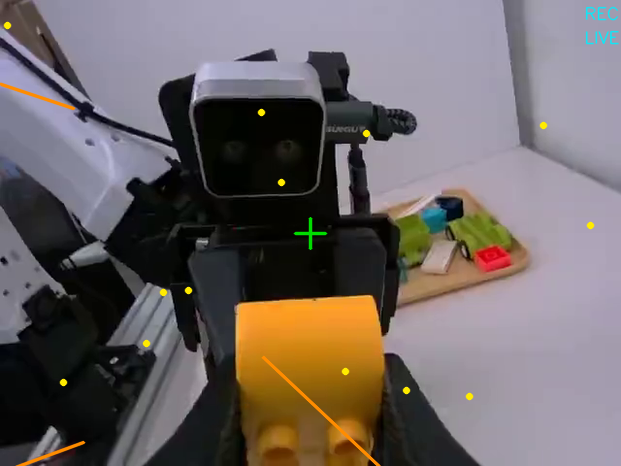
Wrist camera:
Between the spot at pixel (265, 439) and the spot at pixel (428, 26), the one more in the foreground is the spot at pixel (265, 439).
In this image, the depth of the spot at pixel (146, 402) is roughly 46.2 centimetres.
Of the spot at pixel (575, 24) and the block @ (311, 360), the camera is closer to the block @ (311, 360).
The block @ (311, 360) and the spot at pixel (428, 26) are 75.8 centimetres apart.
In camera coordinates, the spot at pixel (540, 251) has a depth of 48.7 centimetres.
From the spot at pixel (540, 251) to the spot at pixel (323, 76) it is 46.2 centimetres.
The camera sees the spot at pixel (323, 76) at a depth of 13.5 centimetres.
